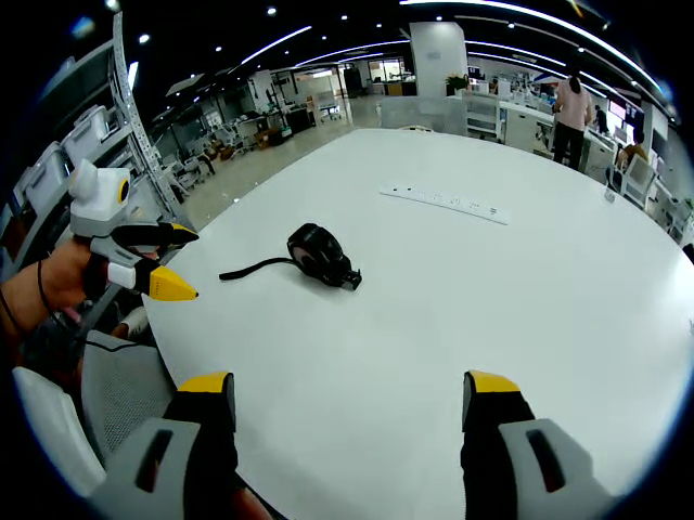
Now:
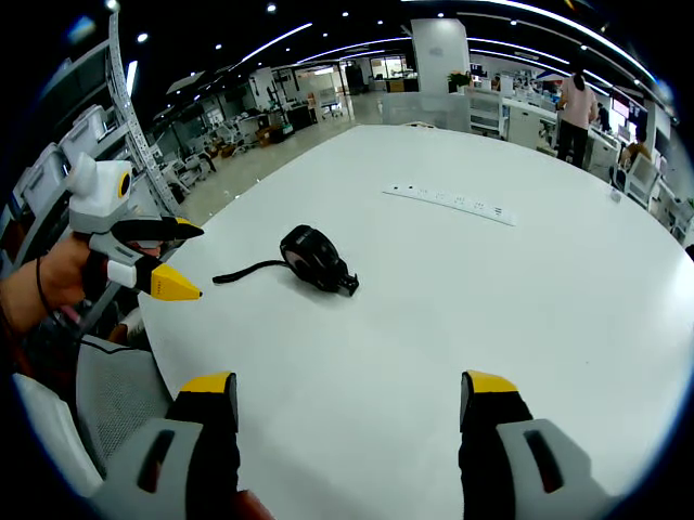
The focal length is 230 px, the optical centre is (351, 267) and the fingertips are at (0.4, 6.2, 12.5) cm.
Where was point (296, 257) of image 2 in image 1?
[303, 253]
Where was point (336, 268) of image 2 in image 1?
[341, 263]
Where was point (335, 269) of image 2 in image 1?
[340, 264]
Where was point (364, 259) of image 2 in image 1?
[367, 258]
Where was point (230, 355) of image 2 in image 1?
[230, 353]
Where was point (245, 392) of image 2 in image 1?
[243, 391]
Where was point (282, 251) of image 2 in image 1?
[289, 248]
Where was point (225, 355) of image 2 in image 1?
[225, 353]
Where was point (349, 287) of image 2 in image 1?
[353, 281]
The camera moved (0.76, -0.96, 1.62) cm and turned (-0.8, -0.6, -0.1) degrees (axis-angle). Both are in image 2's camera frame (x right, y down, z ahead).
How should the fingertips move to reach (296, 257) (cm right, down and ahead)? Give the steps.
Match in image 1: (303, 253)
Lens distortion: small
Corrected for the turn = (303, 253) rotated by (0.8, 0.6, 0.1) degrees = (305, 250)
Disparity in x = 305 - 296 = 9 px, too small to triangulate
Estimated depth ≈ 29.9 cm
Right of the camera ≈ -7.3 cm
Down from the camera ≈ -1.4 cm
Offset = (right, down, depth) - fingertips = (-7.3, -1.4, 29.9) - (0.4, 6.2, 12.5) = (-7.7, -7.6, 17.4) cm
Would the fingertips close on that exact spot? no
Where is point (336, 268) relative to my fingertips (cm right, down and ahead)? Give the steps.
Match in image 1: (341, 263)
Lens distortion: small
Corrected for the turn = (341, 263) rotated by (0.8, 0.6, 0.1) degrees = (343, 260)
Disparity in y = 260 - 268 = -8 px, too small to triangulate
Estimated depth ≈ 30.5 cm
Right of the camera = (x - centre x) * depth / focal length = (336 - 351) * 30.5 / 230 = -2.0 cm
Down from the camera = (y - centre y) * depth / focal length = (268 - 267) * 30.5 / 230 = 0.1 cm
Offset = (right, down, depth) - fingertips = (-2.0, 0.1, 30.5) - (0.4, 6.2, 12.5) = (-2.4, -6.1, 18.0) cm
Would the fingertips close on that exact spot? no
